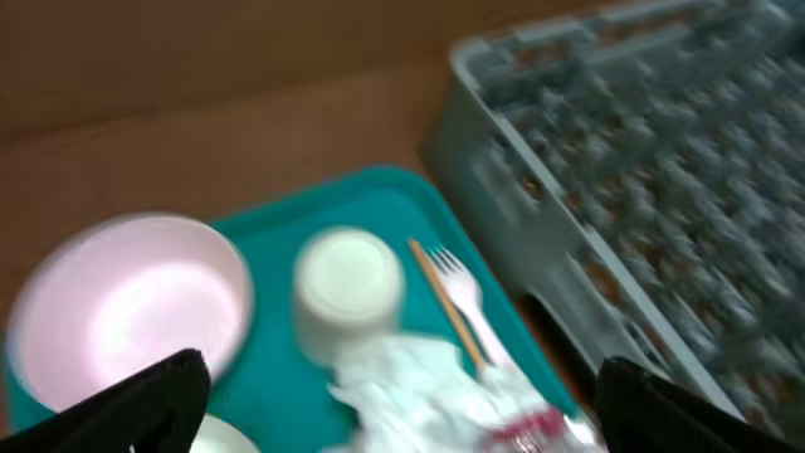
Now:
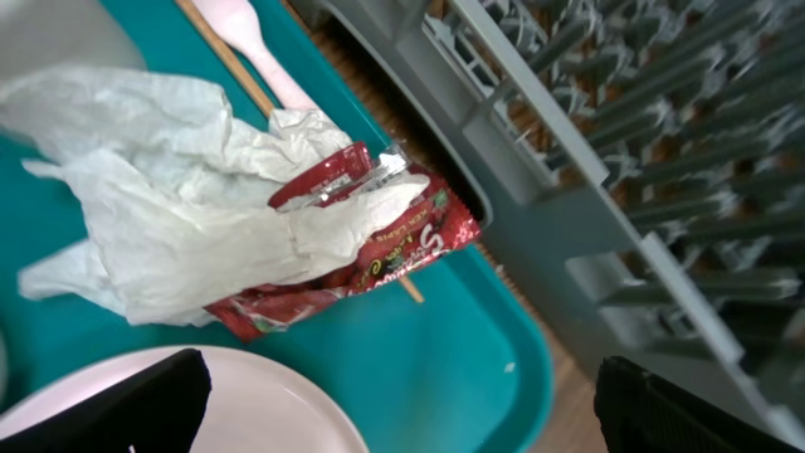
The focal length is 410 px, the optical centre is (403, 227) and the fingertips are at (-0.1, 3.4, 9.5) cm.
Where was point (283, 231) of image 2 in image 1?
out of view
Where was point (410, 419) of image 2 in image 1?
out of view
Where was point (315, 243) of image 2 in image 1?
out of view
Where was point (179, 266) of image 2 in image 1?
out of view
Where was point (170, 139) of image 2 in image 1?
[414, 378]
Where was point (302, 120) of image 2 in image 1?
[510, 382]
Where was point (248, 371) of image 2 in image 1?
out of view
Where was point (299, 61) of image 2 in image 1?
[506, 328]
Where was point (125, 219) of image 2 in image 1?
[384, 443]
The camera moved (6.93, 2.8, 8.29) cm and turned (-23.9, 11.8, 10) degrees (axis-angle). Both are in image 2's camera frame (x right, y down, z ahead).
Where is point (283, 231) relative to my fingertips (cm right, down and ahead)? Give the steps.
Same point in image 1: out of view, so can't triangulate
Depth by eye ~ 18.2 cm
Right of the camera = (x - centre x) * depth / focal length = (283 - 403) * 18.2 / 410 = -5.3 cm
Down from the camera = (y - centre y) * depth / focal length = (231 - 227) * 18.2 / 410 = 0.2 cm
From the fingertips = (right, down, depth) - fingertips = (-5.3, 0.2, 18.2) - (-0.1, 3.4, 9.5) = (-5.2, -3.2, 8.7) cm
If I closed now, would that point be between the fingertips? no
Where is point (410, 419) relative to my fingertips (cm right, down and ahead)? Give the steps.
Same point in image 1: out of view, so can't triangulate
Depth by eye ~ 22.8 cm
Right of the camera = (x - centre x) * depth / focal length = (410 - 403) * 22.8 / 410 = 0.4 cm
Down from the camera = (y - centre y) * depth / focal length = (419 - 227) * 22.8 / 410 = 10.7 cm
From the fingertips = (right, down, depth) - fingertips = (0.4, 10.7, 22.8) - (-0.1, 3.4, 9.5) = (0.5, 7.3, 13.3) cm
If I closed now, would that point be between the fingertips? no
